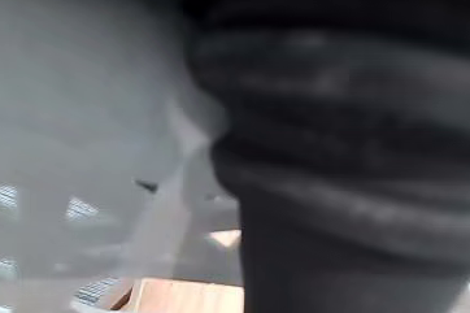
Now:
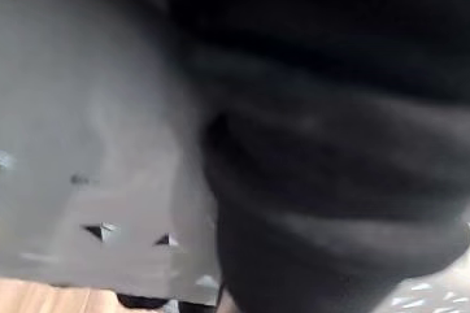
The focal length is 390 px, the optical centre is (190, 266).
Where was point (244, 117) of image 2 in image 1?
on the gripper
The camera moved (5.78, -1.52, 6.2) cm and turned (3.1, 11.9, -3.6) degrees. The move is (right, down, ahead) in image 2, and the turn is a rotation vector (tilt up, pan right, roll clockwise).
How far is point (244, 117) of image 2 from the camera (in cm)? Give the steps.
In image 1: it moves with the camera, so can't triangulate
Depth by eye ≈ 5.2 cm
